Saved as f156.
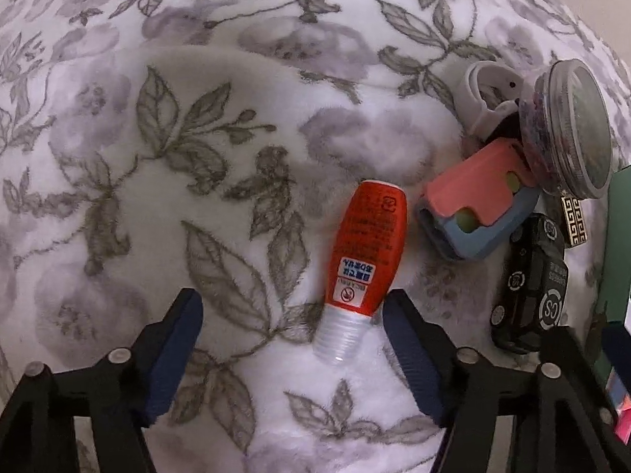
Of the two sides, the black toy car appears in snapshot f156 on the right.
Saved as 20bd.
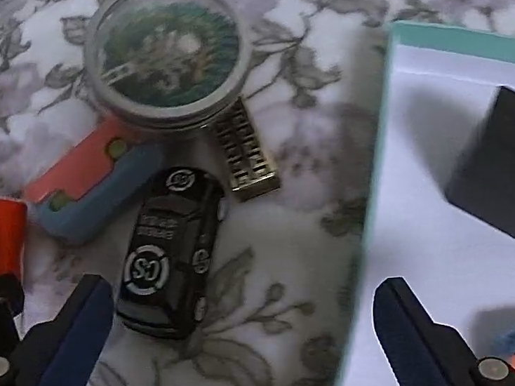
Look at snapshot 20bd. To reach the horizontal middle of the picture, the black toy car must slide right.
